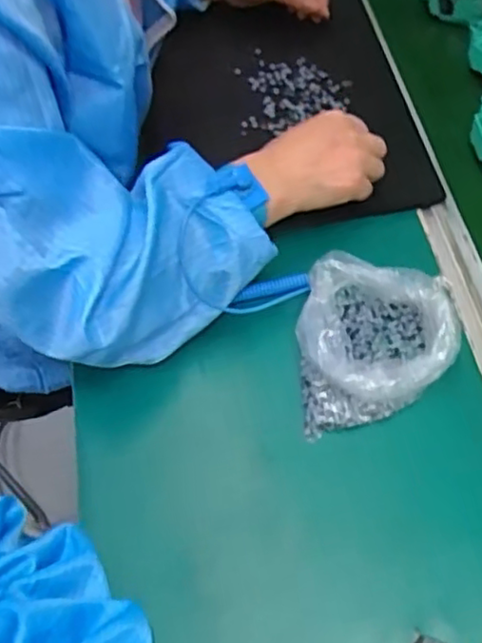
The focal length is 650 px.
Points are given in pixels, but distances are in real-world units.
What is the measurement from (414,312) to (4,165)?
0.304m

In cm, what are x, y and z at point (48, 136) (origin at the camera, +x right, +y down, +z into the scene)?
(-10.9, -10.6, 38.7)

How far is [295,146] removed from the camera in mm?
510

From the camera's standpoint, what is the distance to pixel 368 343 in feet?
1.591

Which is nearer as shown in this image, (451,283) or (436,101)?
(451,283)

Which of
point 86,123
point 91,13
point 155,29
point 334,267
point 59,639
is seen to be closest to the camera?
point 59,639

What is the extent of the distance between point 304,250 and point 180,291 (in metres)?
0.144

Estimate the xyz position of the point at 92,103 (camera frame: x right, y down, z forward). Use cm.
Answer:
(-9.5, -14.1, 43.8)

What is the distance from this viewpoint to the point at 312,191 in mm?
509

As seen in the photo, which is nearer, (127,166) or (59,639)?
(59,639)

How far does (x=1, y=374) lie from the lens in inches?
24.64

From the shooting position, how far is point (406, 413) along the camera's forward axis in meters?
0.464

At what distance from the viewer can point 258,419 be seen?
47.8 cm

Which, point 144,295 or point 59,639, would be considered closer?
point 59,639

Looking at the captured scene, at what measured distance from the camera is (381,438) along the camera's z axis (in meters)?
0.462

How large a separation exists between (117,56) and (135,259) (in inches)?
4.74

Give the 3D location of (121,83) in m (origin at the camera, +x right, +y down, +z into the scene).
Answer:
(-0.074, -0.149, 0.421)

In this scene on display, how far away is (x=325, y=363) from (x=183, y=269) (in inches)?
4.63

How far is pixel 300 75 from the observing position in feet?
2.110

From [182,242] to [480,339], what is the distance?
0.780 feet

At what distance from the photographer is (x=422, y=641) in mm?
374

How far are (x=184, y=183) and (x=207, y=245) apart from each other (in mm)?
44

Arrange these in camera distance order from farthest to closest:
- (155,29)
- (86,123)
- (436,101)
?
(436,101) > (155,29) > (86,123)
